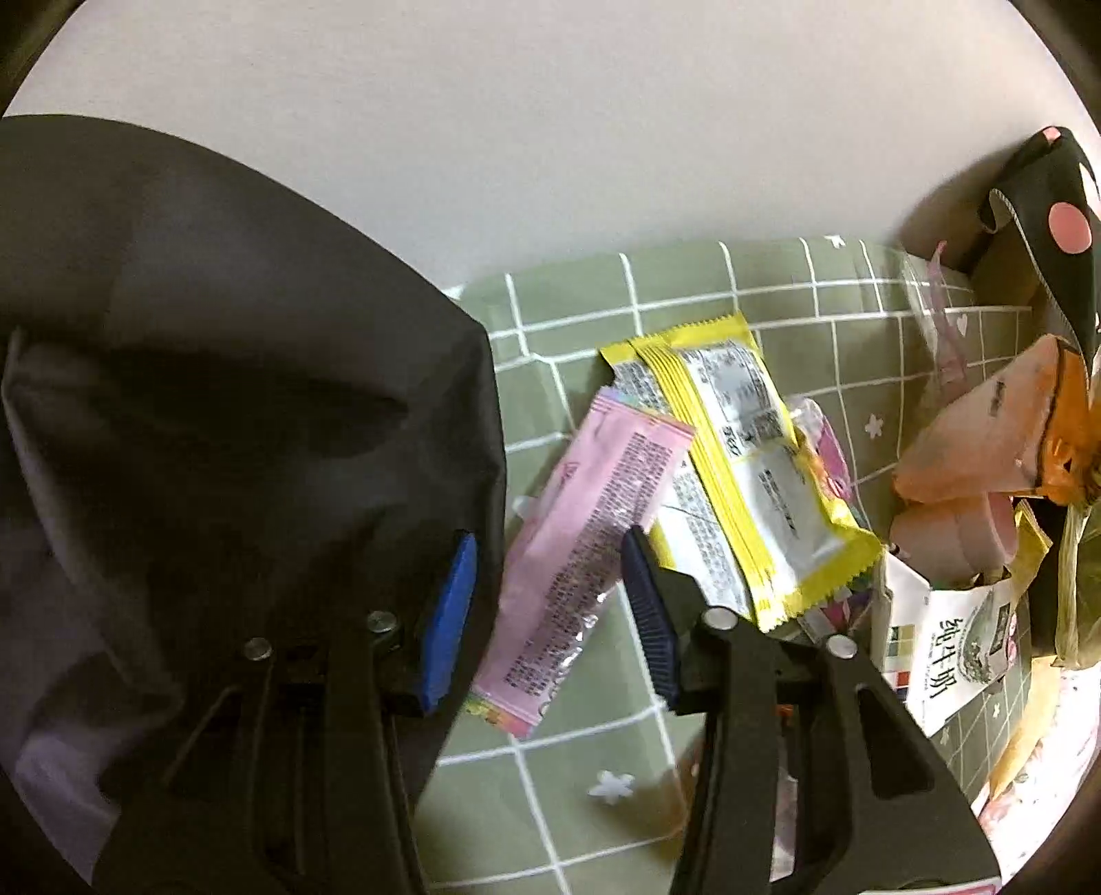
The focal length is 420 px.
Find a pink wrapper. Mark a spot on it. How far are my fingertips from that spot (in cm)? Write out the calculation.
Where the fingertips would meet: at (545, 553), depth ≈ 13.1 cm
Pink wrapper: at (585, 551), depth ≈ 13.5 cm
Forward = object depth − fingertip depth = 13.5 − 13.1 = 0.4 cm
Right of the fingertips ≈ 1.3 cm
Down from the fingertips ≈ 0.1 cm
Total distance = √(forward² + right² + down²) = √(0.4² + 1.3² + 0.1²) = 1.4 cm
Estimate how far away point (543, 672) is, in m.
0.120
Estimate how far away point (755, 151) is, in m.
0.146
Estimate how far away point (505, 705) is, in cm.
11.4
